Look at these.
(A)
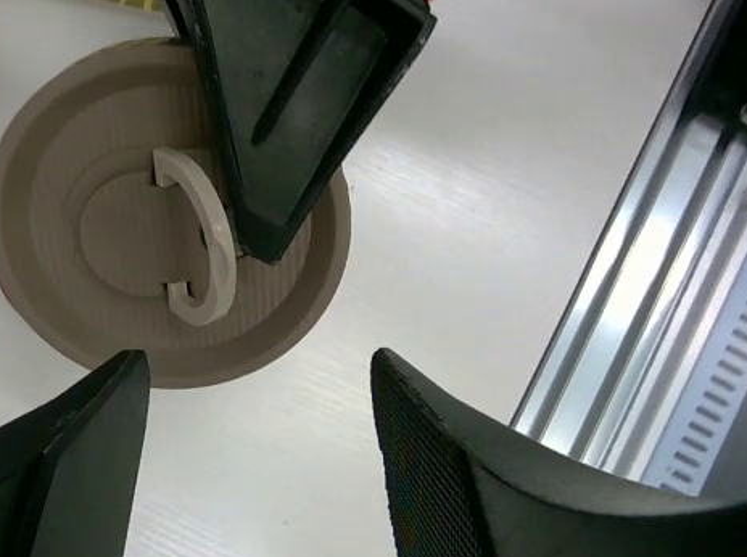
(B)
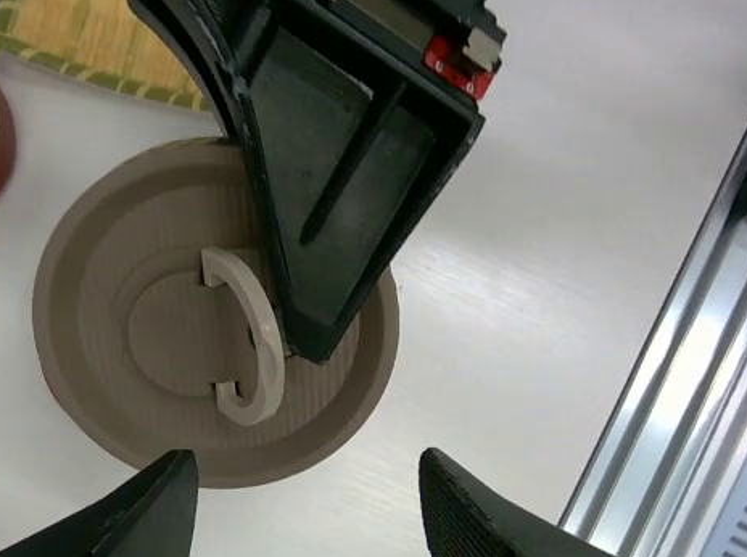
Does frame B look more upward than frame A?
Yes

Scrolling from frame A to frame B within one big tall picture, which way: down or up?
Up

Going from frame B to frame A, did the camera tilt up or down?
Down

